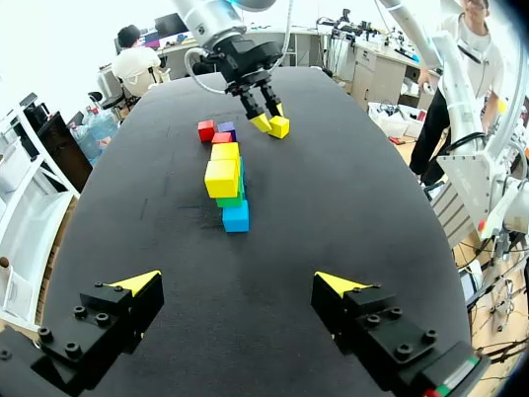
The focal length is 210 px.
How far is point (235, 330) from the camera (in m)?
0.191
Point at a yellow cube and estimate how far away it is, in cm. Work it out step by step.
Position in the image: (221, 174)
Opposite edges: (222, 160), (222, 197)
Span in pixels = 197 - 160 = 37 px
Physical span ≈ 3.9 cm
Distance = focal length · physical span / span in pixels = 210 · 3.9 / 37 = 22.1 cm
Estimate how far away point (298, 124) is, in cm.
41.2
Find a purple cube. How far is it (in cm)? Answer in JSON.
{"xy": [228, 125], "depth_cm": 37.6}
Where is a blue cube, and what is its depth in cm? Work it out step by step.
Position in the image: (234, 216)
Opposite edges: (222, 217), (248, 216)
Span in pixels = √((248 - 222)² + (217 - 216)²) = 26 px
Physical span ≈ 3.1 cm
Distance = focal length · physical span / span in pixels = 210 · 3.1 / 26 = 25.0 cm
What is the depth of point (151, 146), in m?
0.422
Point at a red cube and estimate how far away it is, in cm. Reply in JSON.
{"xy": [205, 127], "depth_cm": 38.3}
